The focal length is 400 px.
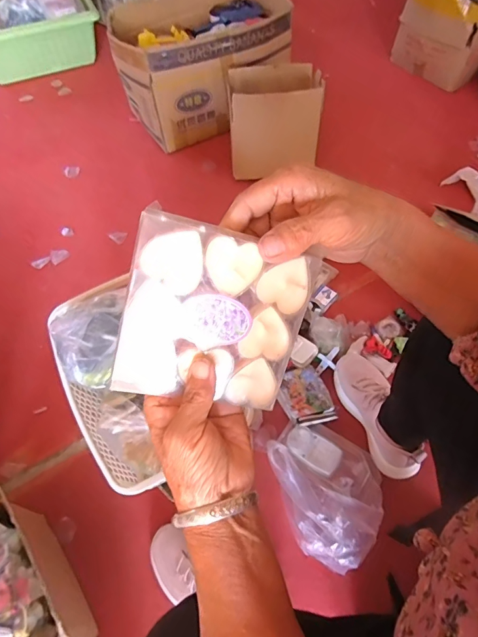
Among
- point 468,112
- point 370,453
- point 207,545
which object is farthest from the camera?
point 468,112

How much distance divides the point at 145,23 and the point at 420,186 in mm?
953

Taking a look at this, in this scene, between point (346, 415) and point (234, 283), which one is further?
point (346, 415)

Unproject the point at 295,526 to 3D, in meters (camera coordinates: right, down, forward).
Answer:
(0.100, 0.360, 0.674)

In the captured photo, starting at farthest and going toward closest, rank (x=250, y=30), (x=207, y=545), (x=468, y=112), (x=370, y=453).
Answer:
(x=468, y=112)
(x=250, y=30)
(x=370, y=453)
(x=207, y=545)

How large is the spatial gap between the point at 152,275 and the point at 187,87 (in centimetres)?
105.2

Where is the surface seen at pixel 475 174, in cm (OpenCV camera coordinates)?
(64.7, -39.2, 108.4)

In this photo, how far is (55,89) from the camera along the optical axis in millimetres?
1460

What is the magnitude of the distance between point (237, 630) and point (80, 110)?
1570 mm

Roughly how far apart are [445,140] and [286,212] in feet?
4.072

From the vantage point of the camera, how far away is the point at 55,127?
1363mm

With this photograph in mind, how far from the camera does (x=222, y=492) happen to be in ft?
0.842

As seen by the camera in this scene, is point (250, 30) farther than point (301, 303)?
Yes

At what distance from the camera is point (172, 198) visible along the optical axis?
114.2 centimetres

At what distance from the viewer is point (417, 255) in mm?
293

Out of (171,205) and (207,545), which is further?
(171,205)

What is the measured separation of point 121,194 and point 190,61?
0.384 meters

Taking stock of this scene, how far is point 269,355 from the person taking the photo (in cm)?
27.9

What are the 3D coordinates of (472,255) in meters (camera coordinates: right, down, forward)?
(0.173, -0.046, 0.292)

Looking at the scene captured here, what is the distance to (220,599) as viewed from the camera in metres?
0.236

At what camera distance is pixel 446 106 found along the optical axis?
1.290 meters

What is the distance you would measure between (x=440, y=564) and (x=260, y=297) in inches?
8.73

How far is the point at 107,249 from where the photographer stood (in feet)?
3.457
